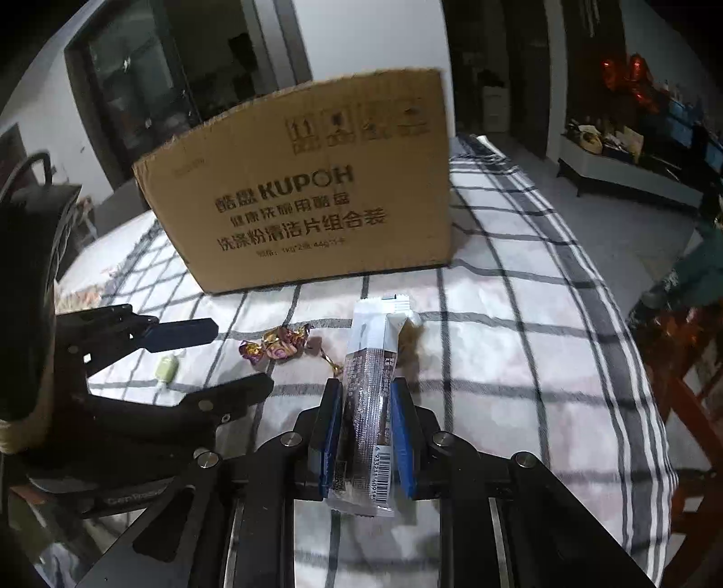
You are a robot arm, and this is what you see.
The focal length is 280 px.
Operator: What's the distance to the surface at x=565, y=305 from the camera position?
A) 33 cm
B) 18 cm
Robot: B
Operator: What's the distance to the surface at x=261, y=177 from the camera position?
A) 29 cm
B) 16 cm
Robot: B
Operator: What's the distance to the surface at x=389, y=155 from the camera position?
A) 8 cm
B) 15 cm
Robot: B
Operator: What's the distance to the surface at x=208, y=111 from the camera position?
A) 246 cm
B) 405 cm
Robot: A
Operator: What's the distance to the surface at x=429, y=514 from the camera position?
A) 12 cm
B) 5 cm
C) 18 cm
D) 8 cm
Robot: A
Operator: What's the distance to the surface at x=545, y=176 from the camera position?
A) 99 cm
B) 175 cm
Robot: B
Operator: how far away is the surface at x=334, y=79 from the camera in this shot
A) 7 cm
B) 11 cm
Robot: B
